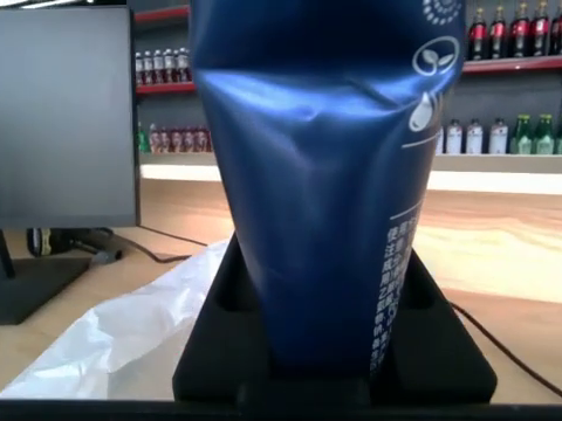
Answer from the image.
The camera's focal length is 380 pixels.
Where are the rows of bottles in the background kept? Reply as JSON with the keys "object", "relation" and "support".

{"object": "bottles", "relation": "on", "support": "shelves"}

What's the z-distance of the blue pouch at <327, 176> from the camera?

0.048 meters

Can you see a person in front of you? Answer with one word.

No

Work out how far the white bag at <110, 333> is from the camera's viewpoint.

0.205 meters

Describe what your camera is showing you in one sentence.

A shiny blue packet with white print is right in front of the camera between black gripper parts, with a crumpled white plastic sheet or bag and a dark monitor on a wooden surface and shelves of bottles behind.

